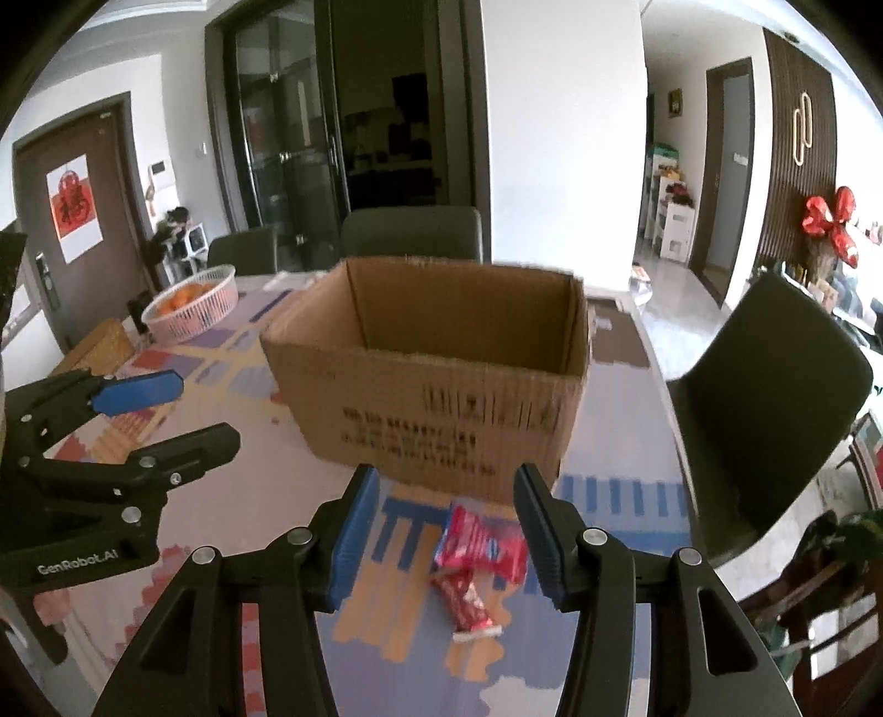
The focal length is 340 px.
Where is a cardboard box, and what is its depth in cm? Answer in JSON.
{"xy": [446, 374], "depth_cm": 19.1}
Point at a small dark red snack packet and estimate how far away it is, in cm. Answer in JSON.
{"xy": [473, 621], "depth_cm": 18.8}
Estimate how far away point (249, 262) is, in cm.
82.5
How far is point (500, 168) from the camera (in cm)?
111.4
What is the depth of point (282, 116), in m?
1.227
